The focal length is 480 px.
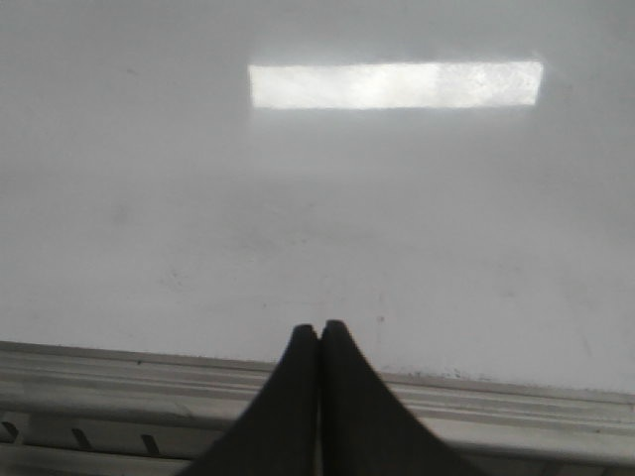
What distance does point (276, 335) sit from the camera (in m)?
0.165

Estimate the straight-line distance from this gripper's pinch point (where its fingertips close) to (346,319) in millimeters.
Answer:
49

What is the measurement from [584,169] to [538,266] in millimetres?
39

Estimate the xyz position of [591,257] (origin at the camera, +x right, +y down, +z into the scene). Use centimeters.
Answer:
(9.3, 1.0, 16.8)

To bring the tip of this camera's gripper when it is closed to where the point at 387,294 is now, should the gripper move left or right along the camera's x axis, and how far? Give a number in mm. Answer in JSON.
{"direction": "right", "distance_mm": 22}

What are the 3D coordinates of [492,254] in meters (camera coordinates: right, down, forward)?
(0.060, 0.009, 0.170)

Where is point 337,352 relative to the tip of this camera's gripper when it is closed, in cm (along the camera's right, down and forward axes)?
(0.3, -0.7, -2.1)

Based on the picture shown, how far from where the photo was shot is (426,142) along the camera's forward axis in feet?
0.576

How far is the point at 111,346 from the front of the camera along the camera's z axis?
0.167m

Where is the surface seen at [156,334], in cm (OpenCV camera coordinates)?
(-5.6, 3.7, 16.7)

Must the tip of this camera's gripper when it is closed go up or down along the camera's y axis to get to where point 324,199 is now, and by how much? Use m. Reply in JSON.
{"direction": "up", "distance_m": 0.042}

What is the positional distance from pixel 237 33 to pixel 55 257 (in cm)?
10.4

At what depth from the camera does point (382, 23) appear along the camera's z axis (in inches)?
7.15

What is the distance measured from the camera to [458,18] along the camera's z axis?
7.16 inches

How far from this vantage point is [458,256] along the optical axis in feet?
0.557

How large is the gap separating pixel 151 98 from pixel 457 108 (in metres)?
0.112

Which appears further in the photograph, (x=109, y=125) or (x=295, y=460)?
(x=109, y=125)

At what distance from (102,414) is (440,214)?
0.134 metres

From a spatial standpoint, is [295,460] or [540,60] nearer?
[295,460]

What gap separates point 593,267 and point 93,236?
17.4cm

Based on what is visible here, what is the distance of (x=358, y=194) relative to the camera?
0.568 ft

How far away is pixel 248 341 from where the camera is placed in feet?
0.541

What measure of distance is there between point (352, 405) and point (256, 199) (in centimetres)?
10.6

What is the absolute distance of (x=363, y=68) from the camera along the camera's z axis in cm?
18.0
